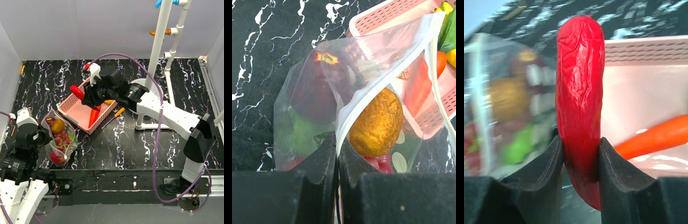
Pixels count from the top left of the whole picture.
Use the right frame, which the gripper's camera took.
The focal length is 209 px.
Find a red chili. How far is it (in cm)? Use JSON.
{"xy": [580, 88], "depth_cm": 11.2}
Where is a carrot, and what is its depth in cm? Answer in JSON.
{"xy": [660, 136], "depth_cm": 32.3}
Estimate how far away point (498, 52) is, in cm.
25.1
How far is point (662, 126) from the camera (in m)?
0.326
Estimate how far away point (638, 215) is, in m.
0.049
